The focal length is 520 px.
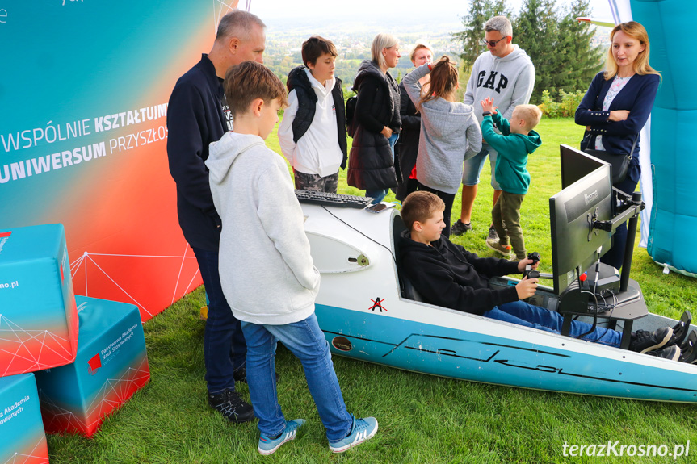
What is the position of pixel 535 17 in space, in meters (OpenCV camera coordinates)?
(8.34, -9.60, 23.17)

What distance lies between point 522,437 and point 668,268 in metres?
2.95

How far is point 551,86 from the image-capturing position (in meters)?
22.1

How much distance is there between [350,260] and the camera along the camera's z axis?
2787mm

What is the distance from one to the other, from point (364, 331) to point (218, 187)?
4.02 ft

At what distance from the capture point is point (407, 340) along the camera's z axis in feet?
9.41

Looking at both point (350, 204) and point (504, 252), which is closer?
point (350, 204)

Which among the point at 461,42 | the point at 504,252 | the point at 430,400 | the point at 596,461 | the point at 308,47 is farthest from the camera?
the point at 461,42

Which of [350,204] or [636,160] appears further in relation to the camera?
[636,160]

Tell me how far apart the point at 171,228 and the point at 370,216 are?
6.37ft

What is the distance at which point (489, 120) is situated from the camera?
440 centimetres

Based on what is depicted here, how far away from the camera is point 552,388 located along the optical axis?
285 cm

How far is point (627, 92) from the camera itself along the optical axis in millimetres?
3967

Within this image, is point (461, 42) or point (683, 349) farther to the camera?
point (461, 42)

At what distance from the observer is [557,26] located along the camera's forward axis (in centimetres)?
2289

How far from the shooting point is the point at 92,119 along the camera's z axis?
10.8 feet

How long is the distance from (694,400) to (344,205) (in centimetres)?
214

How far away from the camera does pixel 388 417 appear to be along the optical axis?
2797 millimetres

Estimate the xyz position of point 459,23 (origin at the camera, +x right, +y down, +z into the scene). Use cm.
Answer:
(558, -1052, 2617)

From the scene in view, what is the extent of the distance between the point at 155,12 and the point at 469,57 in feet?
77.3

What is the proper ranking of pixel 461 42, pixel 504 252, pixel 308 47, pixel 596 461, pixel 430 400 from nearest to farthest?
pixel 596 461
pixel 430 400
pixel 308 47
pixel 504 252
pixel 461 42

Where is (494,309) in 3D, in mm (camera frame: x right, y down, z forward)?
(885, 470, 3141)

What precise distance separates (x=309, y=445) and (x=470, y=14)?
1047 inches
